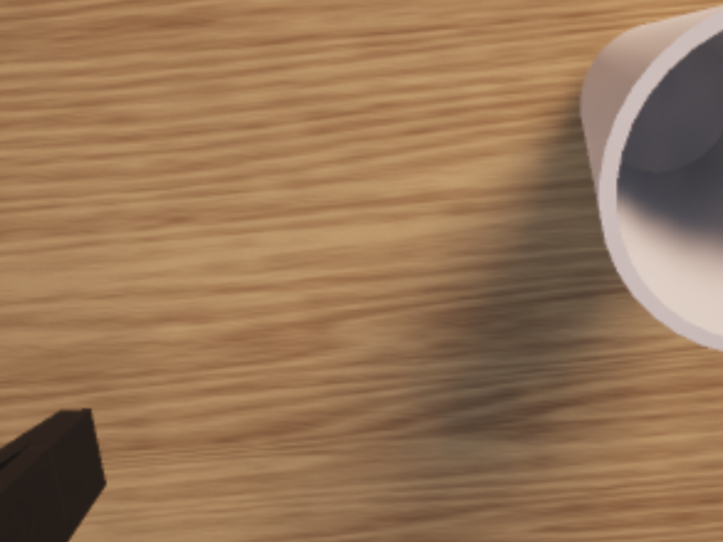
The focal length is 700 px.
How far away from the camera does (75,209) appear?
0.772ft

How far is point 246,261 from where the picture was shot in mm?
234

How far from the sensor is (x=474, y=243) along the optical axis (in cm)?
22.0

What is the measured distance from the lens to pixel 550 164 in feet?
0.675

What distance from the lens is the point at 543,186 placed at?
0.685 ft

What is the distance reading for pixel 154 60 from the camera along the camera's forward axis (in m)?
0.212
